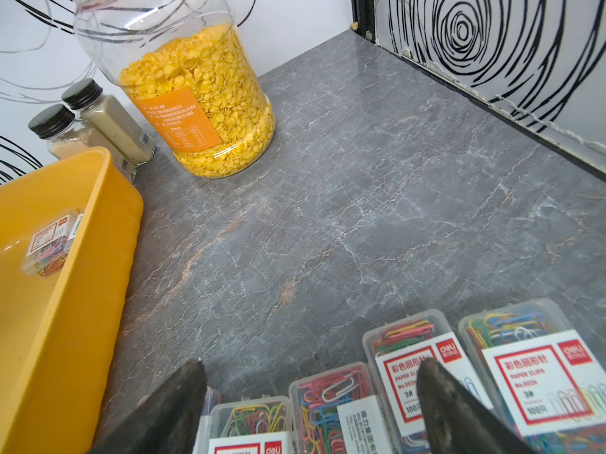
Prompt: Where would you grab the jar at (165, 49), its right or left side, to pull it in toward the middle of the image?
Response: right

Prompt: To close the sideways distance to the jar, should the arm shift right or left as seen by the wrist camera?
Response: left

